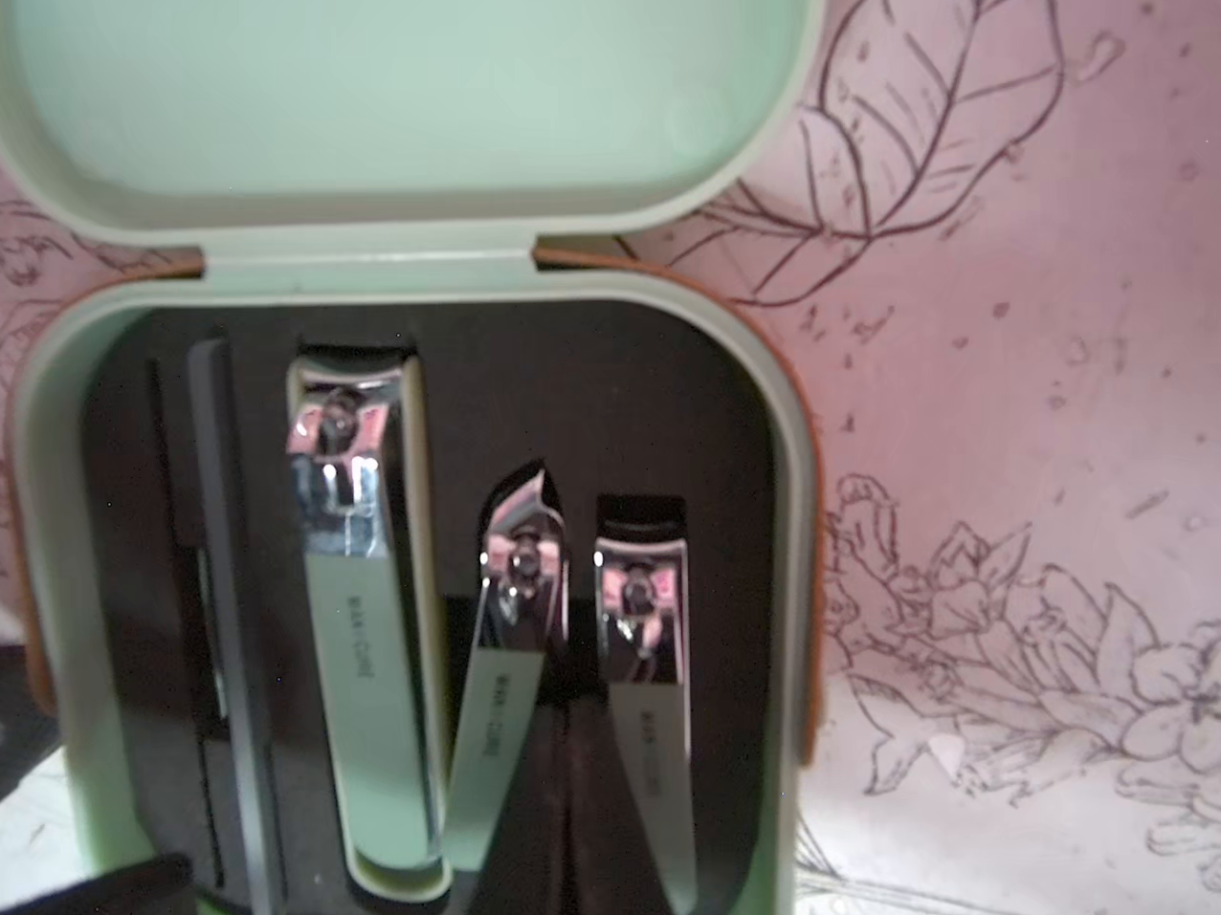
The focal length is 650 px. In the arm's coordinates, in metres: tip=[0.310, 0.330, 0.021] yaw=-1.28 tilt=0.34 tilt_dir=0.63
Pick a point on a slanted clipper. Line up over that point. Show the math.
Slanted clipper: pixel (517, 588)
Spot straight below the gripper: (579, 689)
Gap right in the picture ≈ -0.007 m
Gap up in the picture ≈ 0.023 m
Picture right, in the arm's axes = (cos(yaw), sin(yaw)) = (cos(-1.28), sin(-1.28)) = (0.287, -0.958)
Picture up, in the arm's axes = (-sin(yaw), cos(yaw)) = (0.958, 0.287)
Move = gap right · picture right + gap up · picture up = -0.007 · (0.287, -0.958) + 0.023 · (0.958, 0.287) = (0.020, 0.013) m
Target = tip + move = (0.310, 0.330) + (0.020, 0.013) = (0.330, 0.343) m
Distance to move = √(0.020² + 0.013²) = 0.024 m
Lined up before moving (within 0.02 m)? 0.024 ≥ 0.02, so no
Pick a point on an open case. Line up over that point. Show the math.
Open case: pixel (46, 509)
Spot straight below the gripper: (579, 689)
Gap right in the picture ≈ -0.074 m
Gap up in the picture ≈ 0.033 m
Picture right, in the arm's axes = (cos(yaw), sin(yaw)) = (cos(-1.28), sin(-1.28)) = (0.287, -0.958)
Picture up, in the arm's axes = (-sin(yaw), cos(yaw)) = (0.958, 0.287)
Move = gap right · picture right + gap up · picture up = -0.074 · (0.287, -0.958) + 0.033 · (0.958, 0.287) = (0.010, 0.080) m
Target = tip + move = (0.310, 0.330) + (0.010, 0.080) = (0.320, 0.410) m
Distance to move = √(0.010² + 0.080²) = 0.081 m
Lined up before moving (within 0.02 m)? 0.081 ≥ 0.02, so no
